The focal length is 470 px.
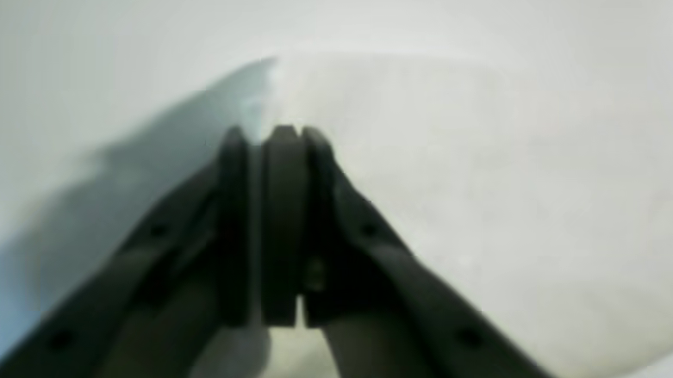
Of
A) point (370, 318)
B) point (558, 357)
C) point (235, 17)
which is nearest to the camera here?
point (370, 318)

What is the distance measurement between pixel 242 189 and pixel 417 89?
0.07 m

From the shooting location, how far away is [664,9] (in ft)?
0.65

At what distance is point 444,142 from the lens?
0.493 feet

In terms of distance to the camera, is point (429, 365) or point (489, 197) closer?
point (429, 365)

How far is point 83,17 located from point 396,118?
0.09 metres

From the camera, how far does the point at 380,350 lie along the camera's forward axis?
8.0 cm

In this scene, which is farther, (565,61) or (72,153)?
(565,61)

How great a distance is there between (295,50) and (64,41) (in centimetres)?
5.8

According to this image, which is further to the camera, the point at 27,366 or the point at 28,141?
the point at 28,141

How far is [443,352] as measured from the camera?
0.209 feet

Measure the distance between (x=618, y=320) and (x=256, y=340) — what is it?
141 millimetres

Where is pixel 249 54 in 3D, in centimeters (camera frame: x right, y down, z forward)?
(-2.3, -3.5, 12.1)

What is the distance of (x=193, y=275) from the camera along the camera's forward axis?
8.2 cm

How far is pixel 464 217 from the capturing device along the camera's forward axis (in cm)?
15.4

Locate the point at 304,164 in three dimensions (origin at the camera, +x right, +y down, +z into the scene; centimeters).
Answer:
(-0.7, -0.5, 10.1)

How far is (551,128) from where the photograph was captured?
0.562 feet

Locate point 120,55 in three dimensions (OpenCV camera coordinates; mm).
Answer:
(-52, -32, 105)

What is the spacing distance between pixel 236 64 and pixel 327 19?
3.0 centimetres

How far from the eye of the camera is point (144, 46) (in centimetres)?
10.8

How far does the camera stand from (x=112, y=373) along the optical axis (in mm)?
58

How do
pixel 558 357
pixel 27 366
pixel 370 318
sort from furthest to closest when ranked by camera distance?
pixel 558 357 > pixel 370 318 > pixel 27 366
